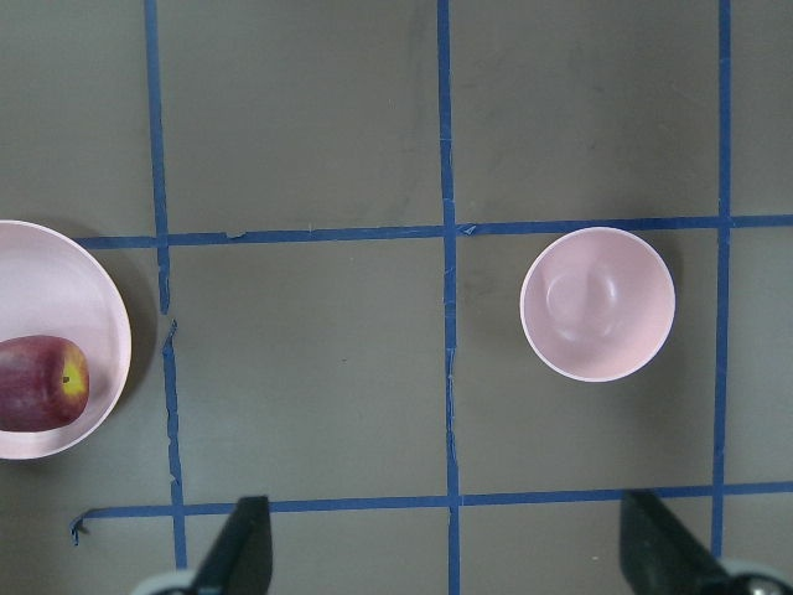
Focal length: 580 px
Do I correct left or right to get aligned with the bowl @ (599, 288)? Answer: right
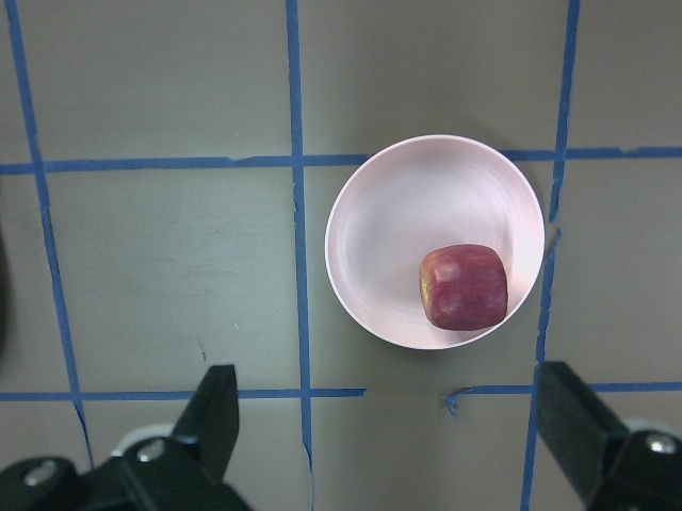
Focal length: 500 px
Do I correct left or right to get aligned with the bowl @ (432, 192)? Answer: right
